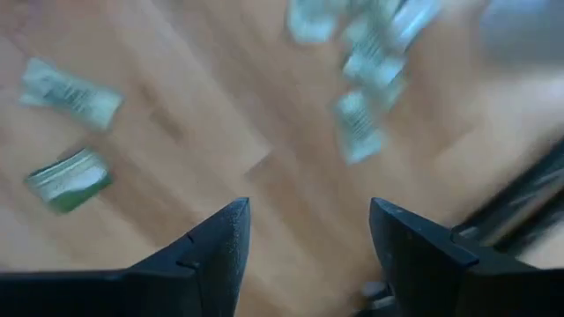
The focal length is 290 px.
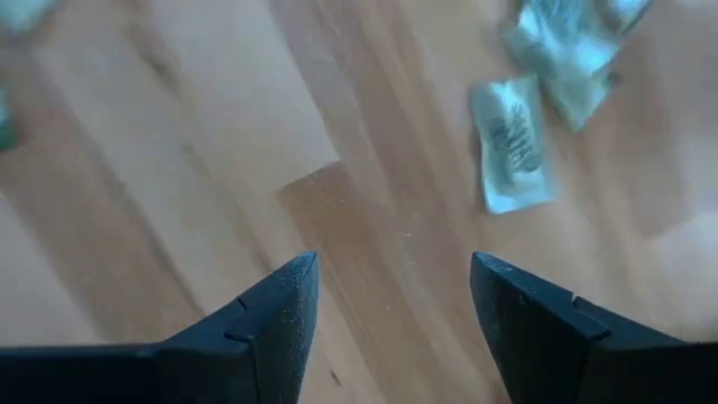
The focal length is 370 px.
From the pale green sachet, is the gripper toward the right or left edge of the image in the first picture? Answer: right
